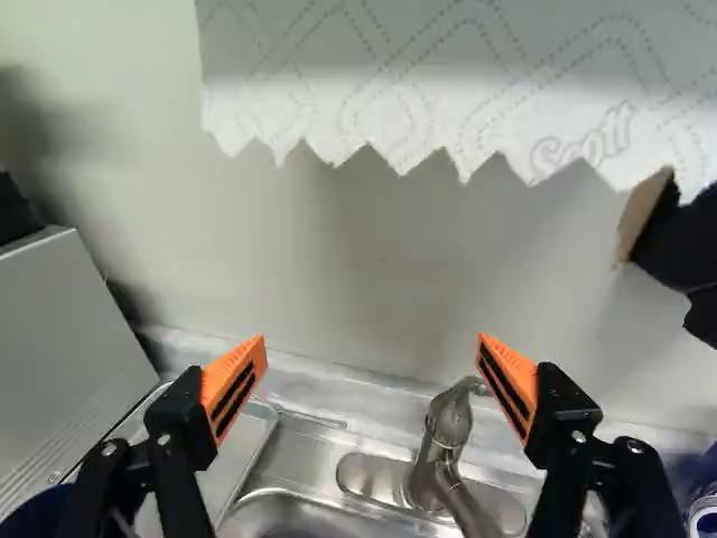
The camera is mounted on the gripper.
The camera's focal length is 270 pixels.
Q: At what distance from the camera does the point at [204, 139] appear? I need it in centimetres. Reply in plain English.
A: The point at [204, 139] appears at a camera distance of 30.3 cm.
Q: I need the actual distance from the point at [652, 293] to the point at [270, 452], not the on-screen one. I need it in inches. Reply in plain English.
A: The real-world distance between the point at [652, 293] and the point at [270, 452] is approximately 21.2 in.
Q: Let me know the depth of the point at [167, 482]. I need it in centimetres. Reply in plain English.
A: The depth of the point at [167, 482] is 8.9 cm.
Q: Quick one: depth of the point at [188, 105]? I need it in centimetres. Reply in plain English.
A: The point at [188, 105] is at a depth of 28.7 cm.
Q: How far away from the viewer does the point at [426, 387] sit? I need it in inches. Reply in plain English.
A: The point at [426, 387] lies at roughly 16.4 in from the camera.
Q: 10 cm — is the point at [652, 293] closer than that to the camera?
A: No.
